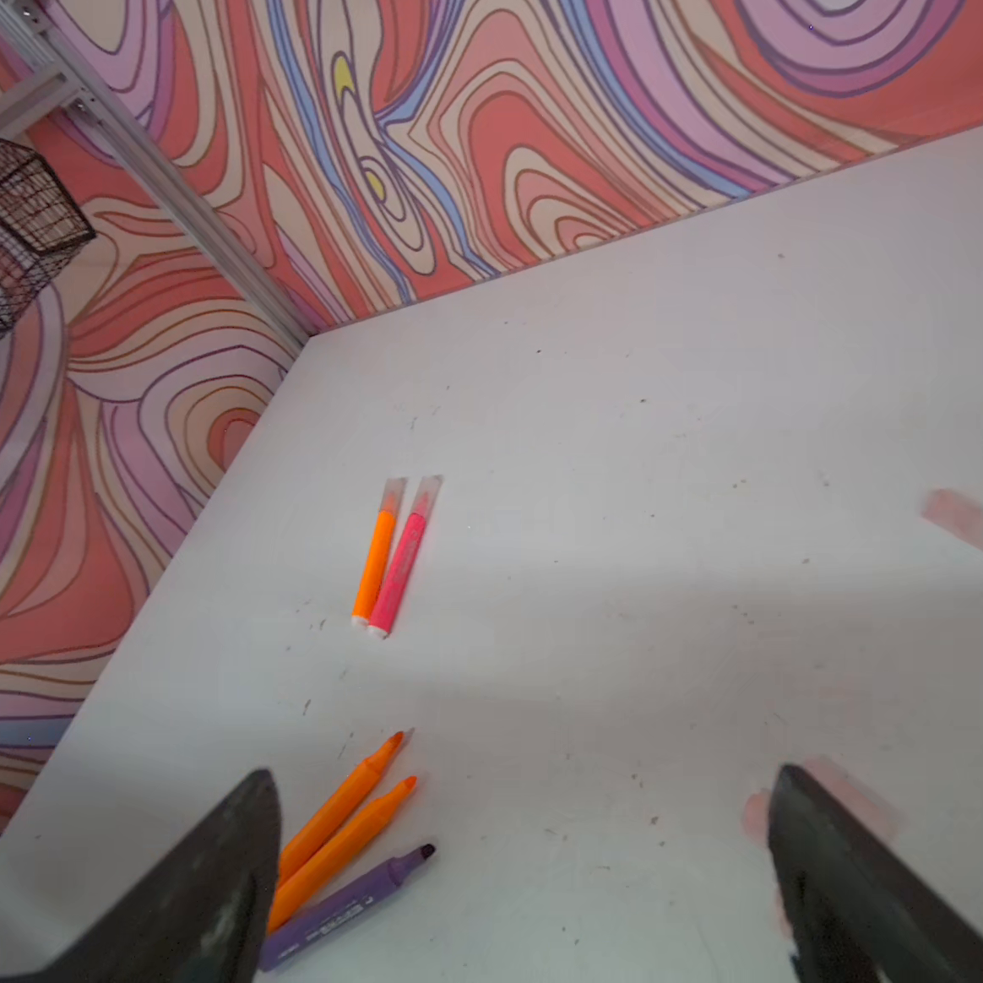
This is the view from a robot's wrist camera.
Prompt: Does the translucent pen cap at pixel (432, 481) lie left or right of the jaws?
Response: Left

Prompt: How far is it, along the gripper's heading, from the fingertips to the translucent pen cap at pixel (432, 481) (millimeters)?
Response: 390 mm

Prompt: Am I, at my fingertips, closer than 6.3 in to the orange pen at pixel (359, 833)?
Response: Nope

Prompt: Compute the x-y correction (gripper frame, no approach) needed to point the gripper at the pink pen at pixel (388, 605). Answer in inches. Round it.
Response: Left: 4 in, down: 8 in

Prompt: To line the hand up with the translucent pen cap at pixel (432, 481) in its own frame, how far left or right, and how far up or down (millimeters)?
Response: Left: 83 mm, down: 144 mm

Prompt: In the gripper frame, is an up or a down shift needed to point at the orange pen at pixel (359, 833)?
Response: Down

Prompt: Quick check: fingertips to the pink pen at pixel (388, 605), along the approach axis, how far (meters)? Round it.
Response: 0.29 m

